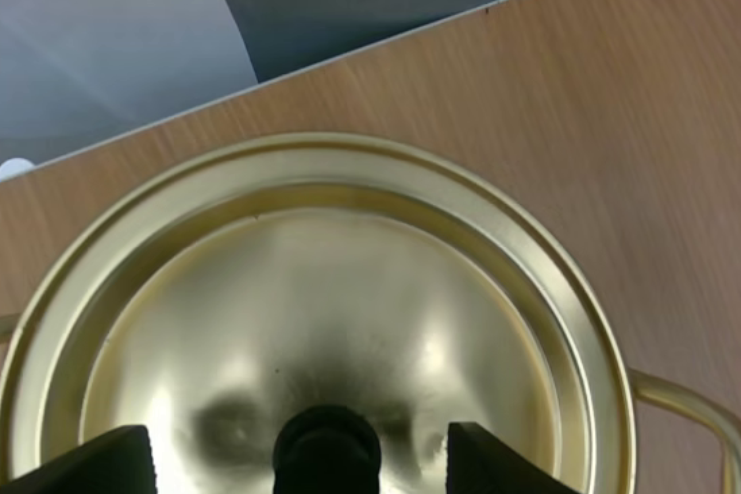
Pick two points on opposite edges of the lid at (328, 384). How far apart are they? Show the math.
Physical size ≈ 17.2 cm
Edge pixels: (2, 384), (626, 384)
Size in pixels = 626 - 2 = 624 px
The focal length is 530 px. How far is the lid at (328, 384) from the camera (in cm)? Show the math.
Depth = focal length * physical size / size in pixels = 530 * 17.2 / 624 = 14.6 cm
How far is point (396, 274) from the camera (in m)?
0.152
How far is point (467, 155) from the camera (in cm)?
21.8
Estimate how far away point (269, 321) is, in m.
0.151
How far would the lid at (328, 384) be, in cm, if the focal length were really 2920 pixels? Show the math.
Depth = focal length * physical size / size in pixels = 2920 * 17.2 / 624 = 80.5 cm
